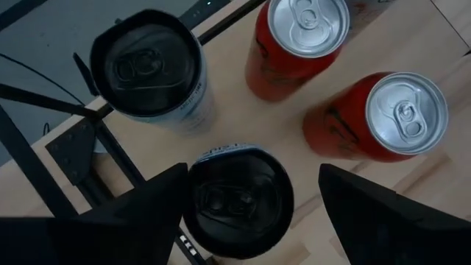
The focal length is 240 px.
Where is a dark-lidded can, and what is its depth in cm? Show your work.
Position in the image: (148, 62)
Opposite edges: (97, 89), (205, 62)
Apparent span = √((205 − 97)² + (89 − 62)²) = 111 px
Physical span ≈ 5.3 cm
Depth = focal length × physical span / apparent span = 240 × 5.3 / 111 = 11.5 cm
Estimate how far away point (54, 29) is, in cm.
117.3
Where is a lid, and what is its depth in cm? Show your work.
Position in the image: (406, 104)
Opposite edges: (366, 114), (447, 114)
Apparent span = 447 − 366 = 81 px
Physical span ≈ 5.4 cm
Depth = focal length × physical span / apparent span = 240 × 5.4 / 81 = 16.0 cm
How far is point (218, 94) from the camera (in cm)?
27.3
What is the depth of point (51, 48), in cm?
116.7
